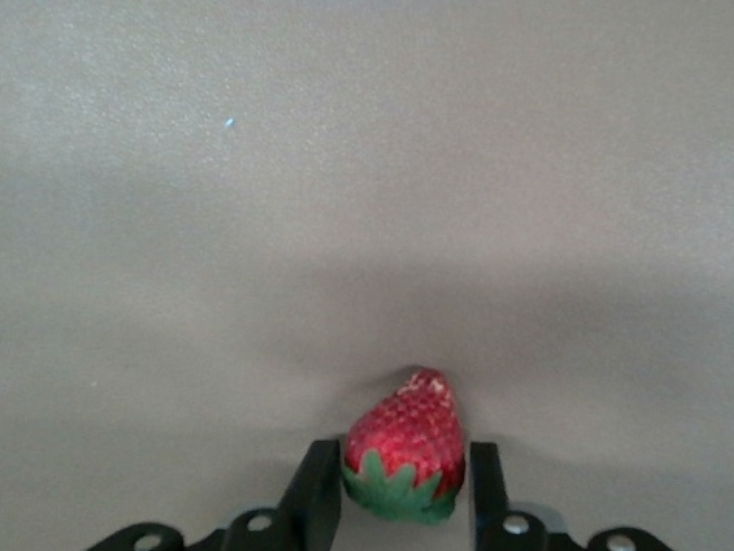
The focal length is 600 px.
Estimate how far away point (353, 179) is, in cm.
15.6
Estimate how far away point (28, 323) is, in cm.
15.5
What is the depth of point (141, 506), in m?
0.161
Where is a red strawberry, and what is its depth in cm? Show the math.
Position in the image: (404, 450)
Endpoints: (398, 518), (411, 376)
Apparent span = √((411 - 398)² + (518 - 376)²) = 143 px
Actual span ≈ 3.4 cm
Depth = focal length · actual span / apparent span = 600 · 3.4 / 143 = 14.3 cm
